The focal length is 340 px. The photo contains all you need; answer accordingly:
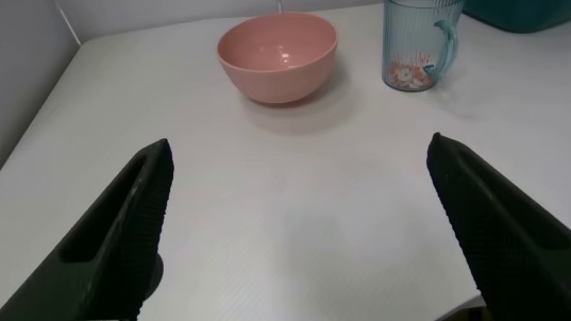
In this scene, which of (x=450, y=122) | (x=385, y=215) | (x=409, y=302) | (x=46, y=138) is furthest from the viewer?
(x=46, y=138)

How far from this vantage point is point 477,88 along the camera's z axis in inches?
21.26

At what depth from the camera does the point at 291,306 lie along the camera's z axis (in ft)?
1.025

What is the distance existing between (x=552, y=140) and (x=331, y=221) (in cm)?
30.4

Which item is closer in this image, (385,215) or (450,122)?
(385,215)

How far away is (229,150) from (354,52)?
346 mm

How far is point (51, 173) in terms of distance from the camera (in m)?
0.494

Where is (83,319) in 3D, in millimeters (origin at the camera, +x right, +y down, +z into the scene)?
(-38, 30, 62)

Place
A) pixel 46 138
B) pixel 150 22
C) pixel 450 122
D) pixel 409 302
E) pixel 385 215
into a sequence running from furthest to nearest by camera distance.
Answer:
pixel 150 22, pixel 46 138, pixel 450 122, pixel 385 215, pixel 409 302

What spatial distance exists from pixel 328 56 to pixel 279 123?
12.2 centimetres

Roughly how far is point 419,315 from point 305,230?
0.134m

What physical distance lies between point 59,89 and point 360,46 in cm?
62.5

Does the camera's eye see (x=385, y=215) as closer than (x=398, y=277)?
No

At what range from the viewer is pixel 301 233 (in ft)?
1.221

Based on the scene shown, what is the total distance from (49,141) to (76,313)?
2.013ft

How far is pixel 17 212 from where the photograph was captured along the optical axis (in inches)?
17.35

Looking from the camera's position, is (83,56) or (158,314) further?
(83,56)

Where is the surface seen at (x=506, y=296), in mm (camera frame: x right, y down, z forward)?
(52, 32, 82)

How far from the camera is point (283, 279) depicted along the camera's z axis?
13.14 inches

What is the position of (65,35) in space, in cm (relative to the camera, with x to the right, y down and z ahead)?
(-46.6, -26.5, 70.6)

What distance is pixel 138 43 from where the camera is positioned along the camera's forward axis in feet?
2.545

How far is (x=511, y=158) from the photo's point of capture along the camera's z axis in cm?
42.2

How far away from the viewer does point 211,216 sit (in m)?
0.402
